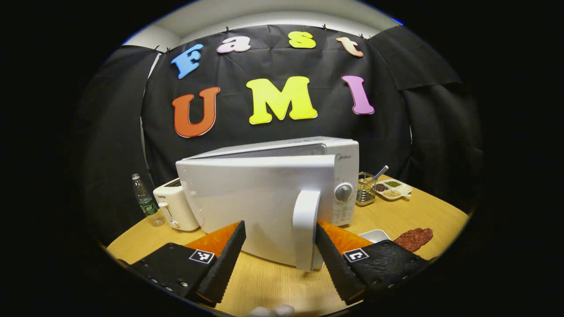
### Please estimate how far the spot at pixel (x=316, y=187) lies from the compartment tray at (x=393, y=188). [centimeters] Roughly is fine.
49

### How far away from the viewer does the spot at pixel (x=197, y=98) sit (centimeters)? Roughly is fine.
59

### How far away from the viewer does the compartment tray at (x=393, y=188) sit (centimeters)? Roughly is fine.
39

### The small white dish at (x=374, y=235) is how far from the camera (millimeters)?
217

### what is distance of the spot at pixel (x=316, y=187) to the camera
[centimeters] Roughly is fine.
12

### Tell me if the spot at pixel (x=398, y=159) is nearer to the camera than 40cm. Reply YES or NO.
NO.

